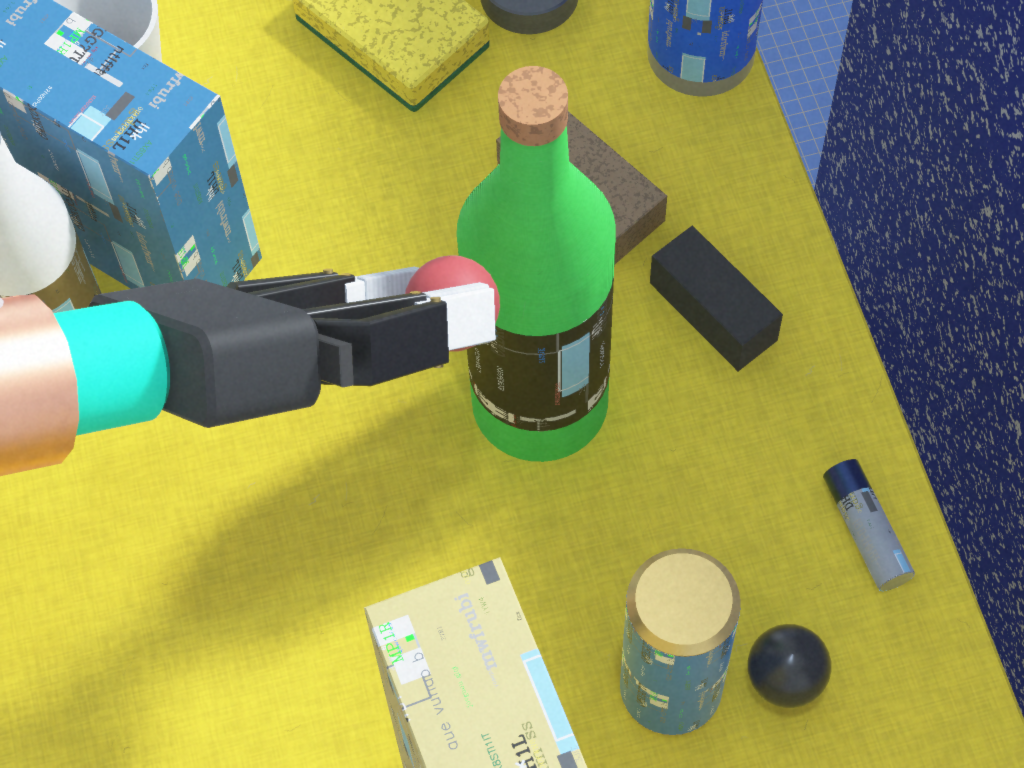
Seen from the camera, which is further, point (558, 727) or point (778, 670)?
point (778, 670)

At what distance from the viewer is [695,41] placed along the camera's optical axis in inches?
47.75

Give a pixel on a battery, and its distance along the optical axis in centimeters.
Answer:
(868, 525), 111.7 centimeters

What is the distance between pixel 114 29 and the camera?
1.25m

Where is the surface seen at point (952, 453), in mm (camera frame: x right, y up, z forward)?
(339, -54, 1630)

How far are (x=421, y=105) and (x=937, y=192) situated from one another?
43.5 centimetres

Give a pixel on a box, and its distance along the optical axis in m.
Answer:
[715, 298], 1.164 m

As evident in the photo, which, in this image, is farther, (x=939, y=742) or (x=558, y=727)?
(x=939, y=742)

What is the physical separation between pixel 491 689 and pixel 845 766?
34.1 cm

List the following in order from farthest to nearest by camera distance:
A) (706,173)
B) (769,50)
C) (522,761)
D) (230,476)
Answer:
1. (769,50)
2. (706,173)
3. (230,476)
4. (522,761)

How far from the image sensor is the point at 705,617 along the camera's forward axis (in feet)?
3.20

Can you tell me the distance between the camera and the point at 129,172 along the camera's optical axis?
106.1 centimetres

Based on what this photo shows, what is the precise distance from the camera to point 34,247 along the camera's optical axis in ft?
3.46

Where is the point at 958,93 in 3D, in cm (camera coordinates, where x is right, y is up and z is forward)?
(29.8, 19.4, 141.1)

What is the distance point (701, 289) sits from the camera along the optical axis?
45.93 inches

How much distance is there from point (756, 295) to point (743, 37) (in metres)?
0.16

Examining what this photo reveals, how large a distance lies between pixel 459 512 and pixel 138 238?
0.23 m

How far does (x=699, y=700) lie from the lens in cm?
104.1

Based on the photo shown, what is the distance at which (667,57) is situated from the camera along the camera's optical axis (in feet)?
4.07
